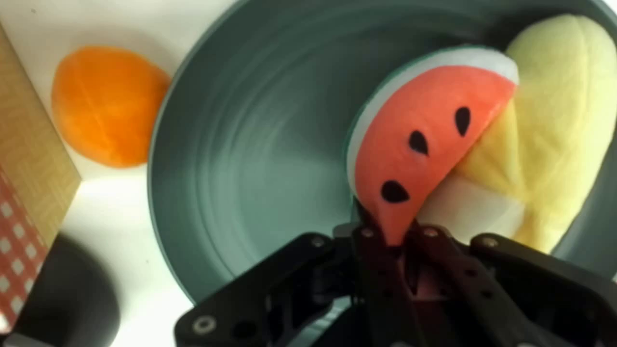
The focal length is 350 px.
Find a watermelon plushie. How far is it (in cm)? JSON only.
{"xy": [424, 127], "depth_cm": 13.7}
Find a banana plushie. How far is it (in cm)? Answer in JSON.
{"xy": [563, 111], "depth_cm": 14.5}
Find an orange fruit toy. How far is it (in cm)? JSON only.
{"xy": [109, 105], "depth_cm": 15.6}
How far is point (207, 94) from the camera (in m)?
0.175
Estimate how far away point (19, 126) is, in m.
0.171
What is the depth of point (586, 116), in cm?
14.3
